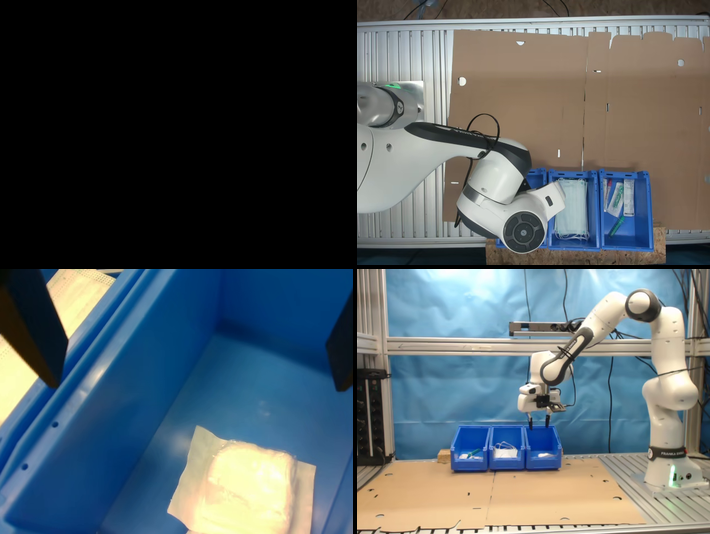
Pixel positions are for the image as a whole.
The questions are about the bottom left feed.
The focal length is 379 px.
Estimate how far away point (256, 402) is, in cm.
28.5
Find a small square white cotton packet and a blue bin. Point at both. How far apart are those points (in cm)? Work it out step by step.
Small square white cotton packet: at (244, 491), depth ≈ 22.9 cm
Blue bin: at (140, 393), depth ≈ 22.2 cm
Offset in the image plane ≈ 8.5 cm
Depth offset = 22.9 − 22.2 = 0.7 cm
Distance = √(offset in the image plane² + depth offset²) = √(8.5² + 0.7²) = 8.5 cm
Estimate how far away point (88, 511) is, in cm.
22.3
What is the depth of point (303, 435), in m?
0.271
